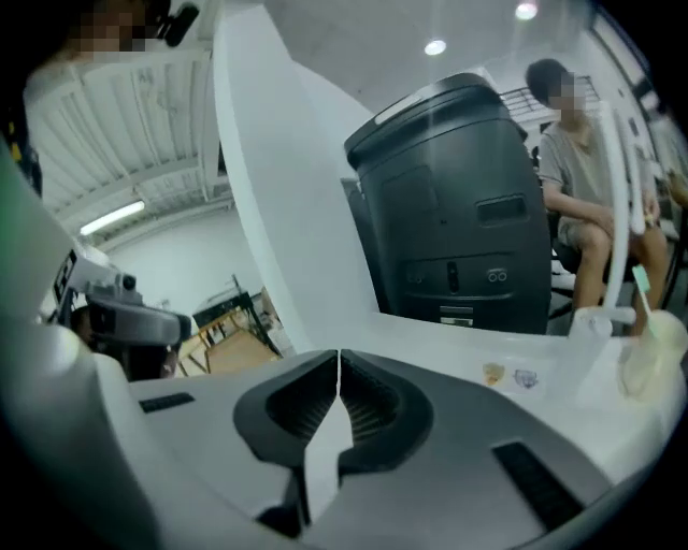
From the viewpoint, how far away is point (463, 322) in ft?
1.315

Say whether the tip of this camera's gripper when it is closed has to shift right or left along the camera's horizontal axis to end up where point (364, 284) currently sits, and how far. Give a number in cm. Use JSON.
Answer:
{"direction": "right", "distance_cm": 6.4}

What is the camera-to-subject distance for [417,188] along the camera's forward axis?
36.6 centimetres

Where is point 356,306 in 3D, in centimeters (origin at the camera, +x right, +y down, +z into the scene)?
(3.2, 8.7, 42.0)

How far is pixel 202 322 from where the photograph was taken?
3.429 feet

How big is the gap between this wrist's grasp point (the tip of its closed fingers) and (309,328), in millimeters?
243

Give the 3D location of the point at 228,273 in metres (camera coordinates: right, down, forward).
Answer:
(-2.579, -0.006, 3.194)

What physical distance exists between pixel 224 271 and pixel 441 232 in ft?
13.168

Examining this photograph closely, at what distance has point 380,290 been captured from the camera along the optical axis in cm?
61.0

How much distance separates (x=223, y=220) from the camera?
3107 mm

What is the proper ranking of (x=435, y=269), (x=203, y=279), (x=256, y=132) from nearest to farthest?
(x=256, y=132) < (x=435, y=269) < (x=203, y=279)

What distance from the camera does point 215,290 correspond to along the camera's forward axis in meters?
3.017

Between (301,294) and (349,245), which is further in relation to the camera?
(349,245)

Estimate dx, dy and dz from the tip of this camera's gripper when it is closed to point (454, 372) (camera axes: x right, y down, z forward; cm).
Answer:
(19.2, 11.3, 11.1)

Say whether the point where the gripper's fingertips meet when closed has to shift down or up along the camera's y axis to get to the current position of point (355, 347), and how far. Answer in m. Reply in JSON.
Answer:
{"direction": "down", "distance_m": 0.127}

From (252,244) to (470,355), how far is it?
54.3 cm

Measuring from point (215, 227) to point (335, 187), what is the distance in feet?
12.988

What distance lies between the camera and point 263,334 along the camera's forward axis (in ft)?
3.526

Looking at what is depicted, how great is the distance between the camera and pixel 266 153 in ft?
0.891

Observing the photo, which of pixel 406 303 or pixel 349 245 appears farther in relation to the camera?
pixel 406 303

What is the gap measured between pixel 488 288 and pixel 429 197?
10.84 inches

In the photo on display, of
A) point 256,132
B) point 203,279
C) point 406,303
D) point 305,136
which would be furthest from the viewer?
point 203,279

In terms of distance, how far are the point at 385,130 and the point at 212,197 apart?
373.2 cm

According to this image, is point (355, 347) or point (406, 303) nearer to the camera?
point (355, 347)

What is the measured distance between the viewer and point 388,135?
0.329 meters

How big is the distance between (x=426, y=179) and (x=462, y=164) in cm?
9.3

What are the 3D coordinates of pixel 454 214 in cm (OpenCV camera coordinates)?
(26.3, -14.2, 33.2)
